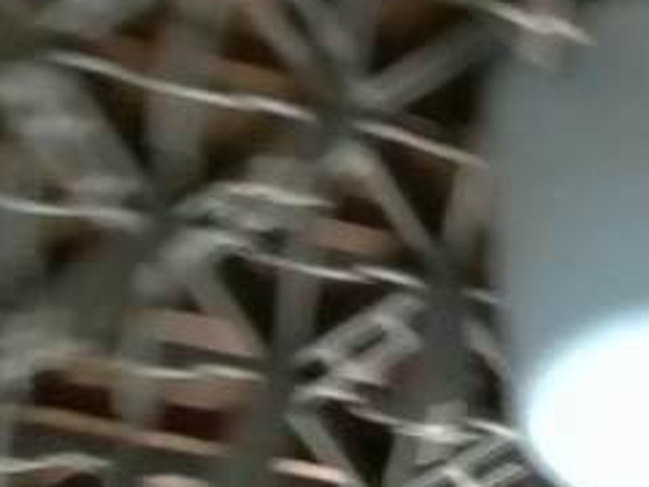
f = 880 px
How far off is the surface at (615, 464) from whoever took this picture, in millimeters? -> About 148 millimeters.
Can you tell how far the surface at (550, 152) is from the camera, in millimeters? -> I'd estimate 160 millimeters.
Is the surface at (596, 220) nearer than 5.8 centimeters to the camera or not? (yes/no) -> no
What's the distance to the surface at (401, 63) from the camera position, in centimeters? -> Around 22.0 centimeters.
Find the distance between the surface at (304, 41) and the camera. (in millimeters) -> That's 220 millimeters.
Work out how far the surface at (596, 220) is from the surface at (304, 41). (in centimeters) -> Estimated: 10.2 centimeters.
